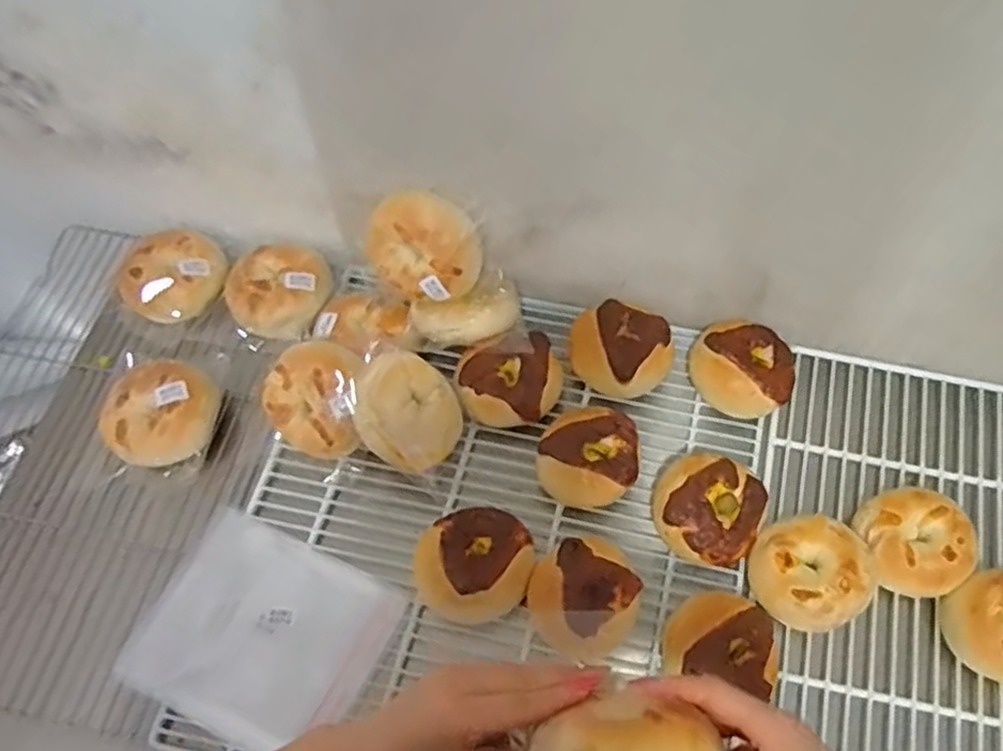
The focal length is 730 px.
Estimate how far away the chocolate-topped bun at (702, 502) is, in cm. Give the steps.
Edge pixels: (650, 506), (767, 506)
Real size: about 11.6 cm
Apparent size = 767 - 650 = 117 px
Depth = focal length * real size / apparent size = 730 * 11.6 / 117 = 72.4 cm
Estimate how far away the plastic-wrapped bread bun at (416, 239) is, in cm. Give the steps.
Edge pixels: (363, 247), (484, 247)
Real size: about 12.3 cm
Apparent size = 484 - 363 = 121 px
Depth = focal length * real size / apparent size = 730 * 12.3 / 121 = 74.2 cm
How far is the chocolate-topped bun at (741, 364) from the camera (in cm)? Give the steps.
Edge pixels: (687, 370), (795, 370)
Real size: about 11.8 cm
Apparent size = 795 - 687 = 108 px
Depth = focal length * real size / apparent size = 730 * 11.8 / 108 = 79.8 cm
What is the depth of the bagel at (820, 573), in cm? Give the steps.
Edge pixels: (746, 573), (875, 573)
Real size: about 12.6 cm
Apparent size = 875 - 746 = 129 px
Depth = focal length * real size / apparent size = 730 * 12.6 / 129 = 71.3 cm
